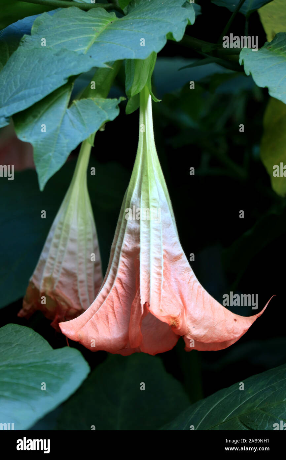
What's the extra depth of point <200, 24> beyond point <109, 54> in inches? Round it. Tell me briefly. -> Something like 9 inches.
Tell me how far into the scene the hairy flower tube @ <151, 274> sits, measured from the camera. (in inches) Round it. Tell me briefly. -> The hairy flower tube @ <151, 274> sits about 20 inches away.
What's the as-the-crow-flies distance from point <200, 24> to the hairy flower tube @ <151, 274> in inches? Round it. Tell me briefly. -> About 13 inches apart.
Please report the distance between the lens and point <135, 96>. (in inches) Round it. Tell me briefly. -> Its depth is about 21 inches.
